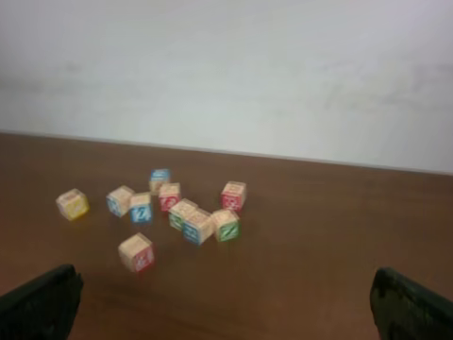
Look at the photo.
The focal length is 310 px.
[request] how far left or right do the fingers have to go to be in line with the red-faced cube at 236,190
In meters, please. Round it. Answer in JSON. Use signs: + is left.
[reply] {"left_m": -0.02}
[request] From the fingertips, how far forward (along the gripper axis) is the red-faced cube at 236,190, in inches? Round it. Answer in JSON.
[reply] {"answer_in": 14}
